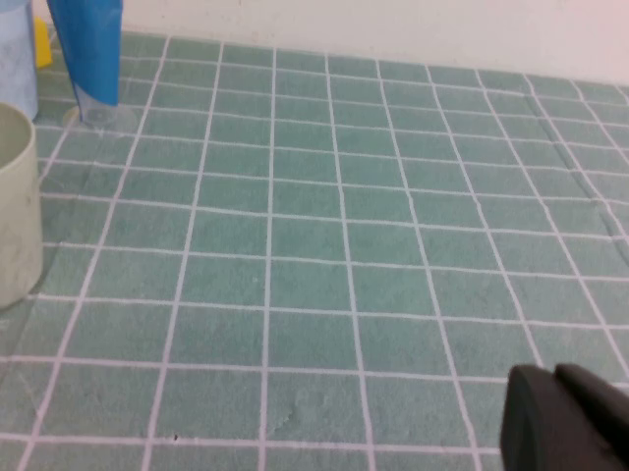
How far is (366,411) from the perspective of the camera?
0.951ft

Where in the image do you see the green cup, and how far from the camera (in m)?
(17, 206), 0.270 m

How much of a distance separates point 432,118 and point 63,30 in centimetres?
30.0

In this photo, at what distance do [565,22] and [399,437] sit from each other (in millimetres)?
481

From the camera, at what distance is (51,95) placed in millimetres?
466

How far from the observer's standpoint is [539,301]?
0.36 m

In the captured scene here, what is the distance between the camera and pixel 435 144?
488 millimetres

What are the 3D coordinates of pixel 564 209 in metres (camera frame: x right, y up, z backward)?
(0.190, 0.025, -0.442)

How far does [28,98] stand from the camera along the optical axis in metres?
0.42

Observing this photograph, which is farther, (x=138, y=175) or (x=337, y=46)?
(x=337, y=46)

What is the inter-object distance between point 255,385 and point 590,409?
0.21 m

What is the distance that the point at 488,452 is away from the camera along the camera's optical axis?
283 millimetres

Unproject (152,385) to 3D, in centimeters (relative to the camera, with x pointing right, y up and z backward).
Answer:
(-7.3, -6.8, -28.4)

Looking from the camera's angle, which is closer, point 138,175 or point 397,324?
point 397,324

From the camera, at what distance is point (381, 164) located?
0.45 metres

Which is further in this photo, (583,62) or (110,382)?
(583,62)

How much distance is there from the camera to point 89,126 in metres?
0.44

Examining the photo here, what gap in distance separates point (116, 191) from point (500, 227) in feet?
0.86
